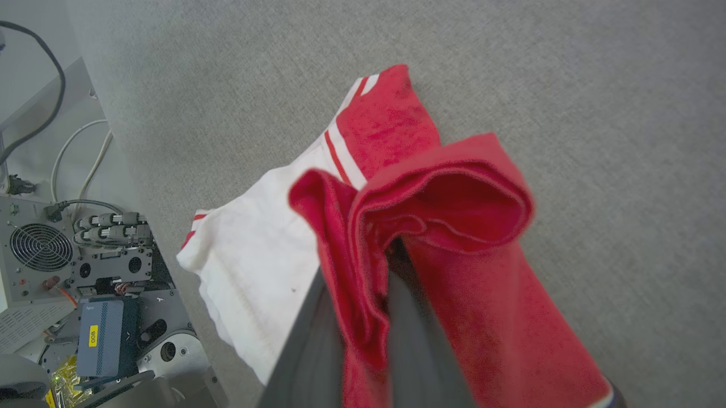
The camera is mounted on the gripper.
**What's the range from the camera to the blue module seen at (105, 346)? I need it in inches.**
About 15.9 inches

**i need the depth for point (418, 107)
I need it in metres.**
About 0.153 metres

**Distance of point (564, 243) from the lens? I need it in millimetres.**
About 140 millimetres

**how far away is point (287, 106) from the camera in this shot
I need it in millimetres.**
About 193 millimetres

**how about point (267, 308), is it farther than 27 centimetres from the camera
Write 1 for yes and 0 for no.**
0

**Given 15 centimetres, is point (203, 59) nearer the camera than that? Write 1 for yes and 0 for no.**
0

